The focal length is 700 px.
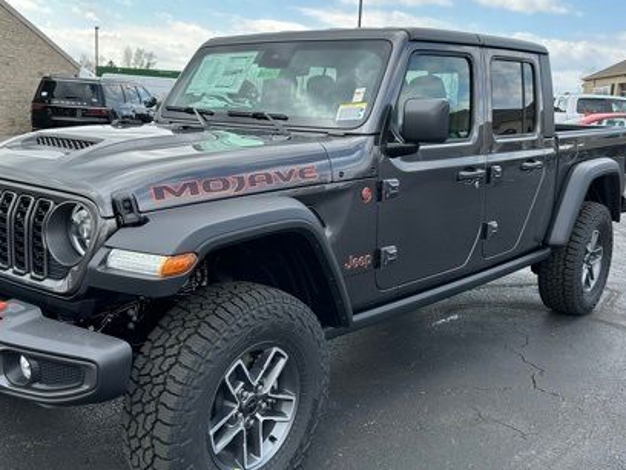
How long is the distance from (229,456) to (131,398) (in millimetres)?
523

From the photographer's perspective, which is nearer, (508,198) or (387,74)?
(387,74)

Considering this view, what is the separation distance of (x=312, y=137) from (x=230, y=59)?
1050 millimetres

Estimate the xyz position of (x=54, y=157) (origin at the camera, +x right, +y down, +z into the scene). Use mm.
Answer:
(-1061, -318, 2851)

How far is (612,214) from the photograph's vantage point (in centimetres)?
585

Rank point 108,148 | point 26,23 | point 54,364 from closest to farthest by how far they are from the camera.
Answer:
point 54,364 < point 108,148 < point 26,23

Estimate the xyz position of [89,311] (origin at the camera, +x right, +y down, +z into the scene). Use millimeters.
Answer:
(-839, 285, 2612)

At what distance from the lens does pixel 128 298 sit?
2.69 meters

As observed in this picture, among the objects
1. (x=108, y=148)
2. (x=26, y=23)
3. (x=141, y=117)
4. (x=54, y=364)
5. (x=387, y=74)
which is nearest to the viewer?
(x=54, y=364)

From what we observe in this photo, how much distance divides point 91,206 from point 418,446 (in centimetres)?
195

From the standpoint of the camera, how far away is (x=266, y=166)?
9.42 ft

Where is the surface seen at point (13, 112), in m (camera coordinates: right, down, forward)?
(-7.49, -3.04, 17.32)

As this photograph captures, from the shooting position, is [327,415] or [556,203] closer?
[327,415]

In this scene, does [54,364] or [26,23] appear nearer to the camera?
[54,364]

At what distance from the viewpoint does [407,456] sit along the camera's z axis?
3295 mm

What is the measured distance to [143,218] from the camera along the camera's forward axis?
2.45 meters

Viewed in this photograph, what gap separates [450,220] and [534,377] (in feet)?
3.96

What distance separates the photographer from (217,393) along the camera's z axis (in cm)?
265

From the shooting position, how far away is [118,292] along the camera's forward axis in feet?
8.07

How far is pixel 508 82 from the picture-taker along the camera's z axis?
14.4 feet

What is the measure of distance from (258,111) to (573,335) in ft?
9.61

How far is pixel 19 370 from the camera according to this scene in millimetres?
2398

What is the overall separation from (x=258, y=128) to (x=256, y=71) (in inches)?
19.1
